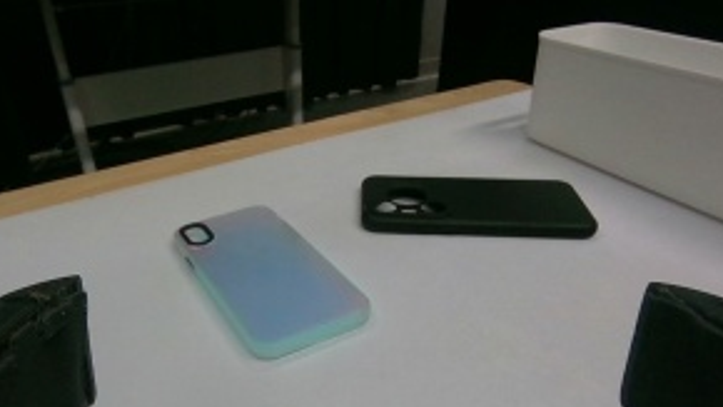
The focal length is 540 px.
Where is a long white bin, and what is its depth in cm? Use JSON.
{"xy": [691, 121], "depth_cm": 38.1}
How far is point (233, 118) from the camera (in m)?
2.290
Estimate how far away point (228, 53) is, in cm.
178.5
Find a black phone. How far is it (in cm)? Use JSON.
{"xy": [474, 205], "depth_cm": 39.4}
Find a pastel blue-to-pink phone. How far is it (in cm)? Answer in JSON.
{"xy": [272, 278], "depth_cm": 32.5}
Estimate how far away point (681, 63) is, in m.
0.456
